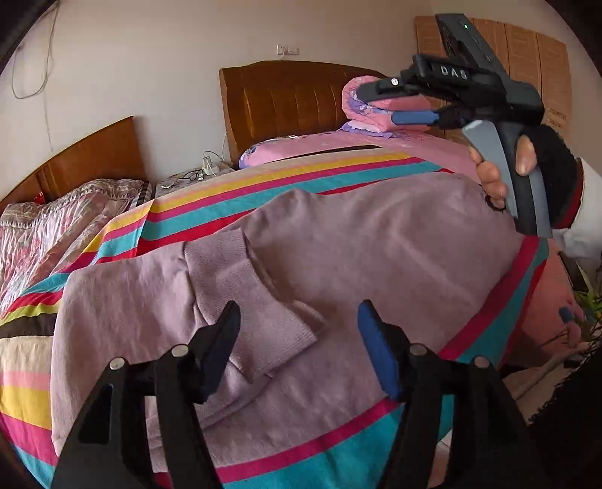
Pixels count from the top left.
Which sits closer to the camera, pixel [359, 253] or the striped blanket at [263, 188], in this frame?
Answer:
pixel [359, 253]
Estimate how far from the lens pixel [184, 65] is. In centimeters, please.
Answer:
101.7 centimeters
